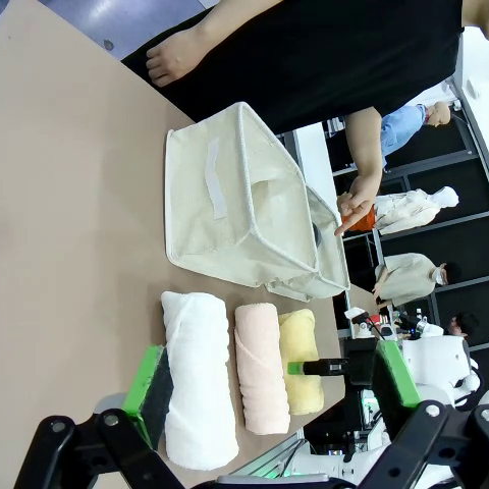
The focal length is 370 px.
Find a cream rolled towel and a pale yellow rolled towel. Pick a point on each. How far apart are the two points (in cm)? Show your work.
Cream rolled towel: at (260, 368), depth ≈ 55.3 cm
Pale yellow rolled towel: at (301, 341), depth ≈ 70.9 cm
Difference in the image plane ≈ 7.8 cm
Depth difference = 70.9 - 55.3 = 15.6 cm
Distance = √(difference in the image plane² + depth difference²) = √(7.8² + 15.6²) = 17.4 cm
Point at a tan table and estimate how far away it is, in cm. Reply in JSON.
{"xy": [44, 254], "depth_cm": 30.7}
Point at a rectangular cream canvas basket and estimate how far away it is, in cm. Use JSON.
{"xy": [236, 205], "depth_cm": 46.5}
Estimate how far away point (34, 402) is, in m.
0.255
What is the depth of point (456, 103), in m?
3.862
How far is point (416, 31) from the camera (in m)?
0.558
